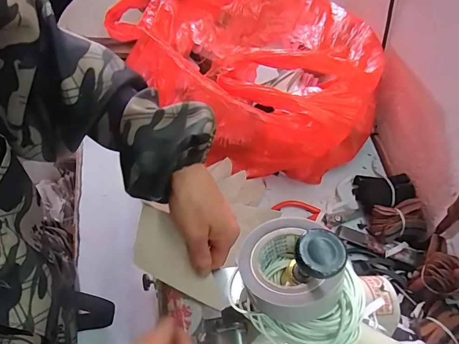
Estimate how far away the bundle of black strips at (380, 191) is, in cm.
56.8
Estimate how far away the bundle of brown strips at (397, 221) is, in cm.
53.7
